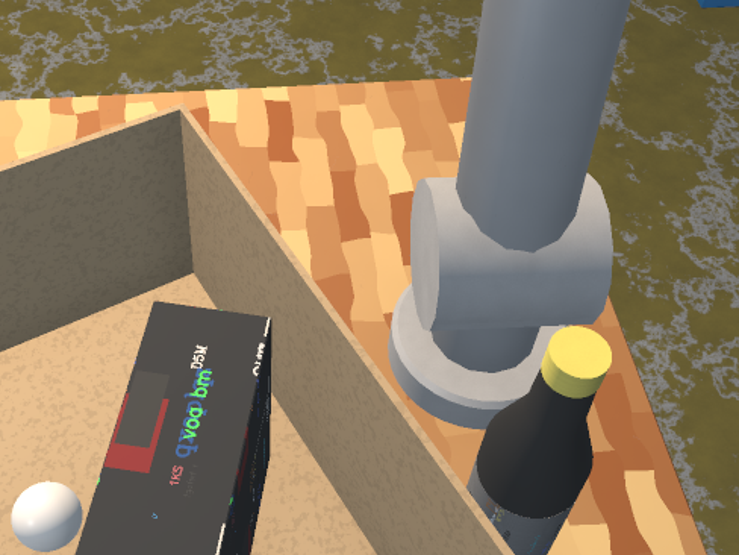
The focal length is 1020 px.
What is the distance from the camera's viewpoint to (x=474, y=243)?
2.027ft

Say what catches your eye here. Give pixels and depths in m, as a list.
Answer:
- ball [46, 516]: 0.609 m
- box [165, 543]: 0.480 m

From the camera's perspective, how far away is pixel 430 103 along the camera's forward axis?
935 millimetres

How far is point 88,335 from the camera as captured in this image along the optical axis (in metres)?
0.741

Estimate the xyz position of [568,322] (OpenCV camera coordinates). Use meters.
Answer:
(0.128, 0.029, 0.660)

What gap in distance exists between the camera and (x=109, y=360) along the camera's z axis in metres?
0.730

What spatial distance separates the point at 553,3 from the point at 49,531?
0.417 m

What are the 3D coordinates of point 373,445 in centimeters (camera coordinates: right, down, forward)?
(0.2, 9.5, 58.2)

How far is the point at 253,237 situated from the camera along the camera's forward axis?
0.626 meters

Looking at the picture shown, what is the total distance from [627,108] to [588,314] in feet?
5.071

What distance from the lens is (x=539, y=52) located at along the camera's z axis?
53.3 cm

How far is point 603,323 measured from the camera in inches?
31.21

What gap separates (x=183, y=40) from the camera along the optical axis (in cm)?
212.7
